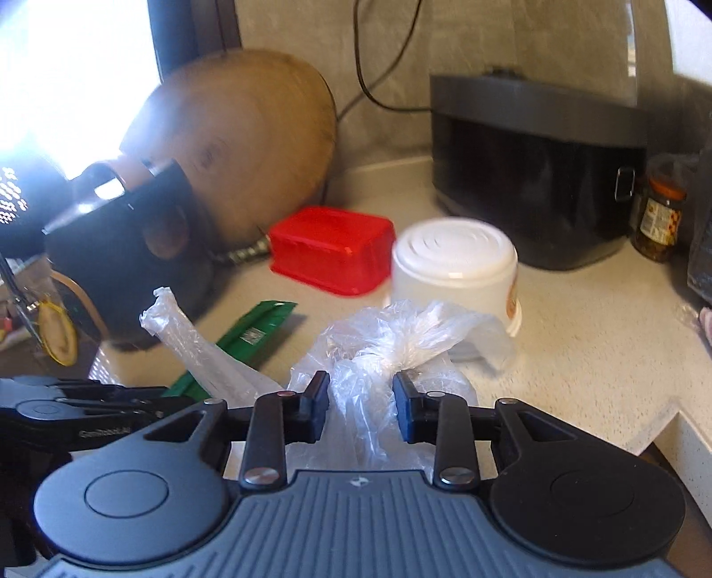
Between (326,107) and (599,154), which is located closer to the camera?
(599,154)

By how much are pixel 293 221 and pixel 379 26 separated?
1.283 feet

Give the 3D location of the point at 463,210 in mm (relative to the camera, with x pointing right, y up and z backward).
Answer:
(140, 125, -433)

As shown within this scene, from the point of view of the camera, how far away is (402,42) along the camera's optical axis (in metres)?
0.460

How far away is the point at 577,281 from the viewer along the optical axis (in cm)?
33.9

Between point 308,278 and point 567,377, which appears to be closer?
point 567,377

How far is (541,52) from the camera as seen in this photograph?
449 mm

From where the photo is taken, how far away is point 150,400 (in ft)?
0.633

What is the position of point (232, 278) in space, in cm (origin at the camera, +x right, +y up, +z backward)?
(-17.8, 3.0, -43.7)

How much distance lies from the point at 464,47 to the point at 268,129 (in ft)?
1.392

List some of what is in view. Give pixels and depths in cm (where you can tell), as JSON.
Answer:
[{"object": "round wooden board", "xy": [249, 147], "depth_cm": 41.5}, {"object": "upturned white bowl", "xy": [459, 267], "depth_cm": 25.4}, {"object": "jar", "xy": [661, 220]}, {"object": "black appliance", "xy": [534, 169], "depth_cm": 30.4}, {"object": "crumpled clear plastic bag", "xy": [392, 351]}]

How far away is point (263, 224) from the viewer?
0.452 metres

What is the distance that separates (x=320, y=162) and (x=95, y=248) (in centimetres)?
30.4

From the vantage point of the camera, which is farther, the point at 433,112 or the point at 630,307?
the point at 433,112

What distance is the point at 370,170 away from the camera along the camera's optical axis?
0.582m

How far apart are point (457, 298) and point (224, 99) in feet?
1.383

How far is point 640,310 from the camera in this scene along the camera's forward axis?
0.282m

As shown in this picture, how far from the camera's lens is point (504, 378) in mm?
255
